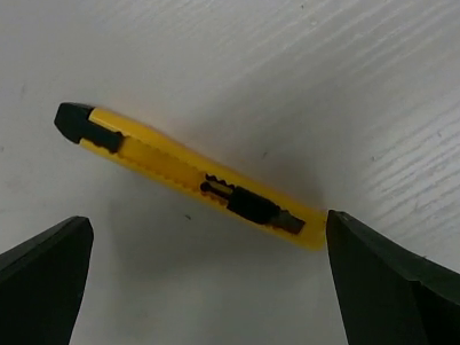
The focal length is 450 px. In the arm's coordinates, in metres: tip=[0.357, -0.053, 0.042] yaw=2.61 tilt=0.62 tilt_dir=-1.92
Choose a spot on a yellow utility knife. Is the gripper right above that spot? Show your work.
Yellow utility knife: pixel (111, 135)
Spot straight below the gripper: (213, 211)
Gap right in the image ~ -0.032 m
Gap up in the image ~ 0.029 m
Image right, in the arm's axes = (cos(yaw), sin(yaw)) = (cos(2.61), sin(2.61)) = (-0.862, 0.507)
Image up, in the arm's axes = (-sin(yaw), cos(yaw)) = (-0.507, -0.862)
Move = gap right * image right + gap up * image up = -0.032 * (-0.862, 0.507) + 0.029 * (-0.507, -0.862) = (0.013, -0.041) m
New position = tip + move = (0.357, -0.053) + (0.013, -0.041) = (0.370, -0.094) m
Distance to move = sqrt(0.013**2 + (-0.041)**2) = 0.043 m
Lined up (within 0.02 m)? 0.043 >= 0.02, so no
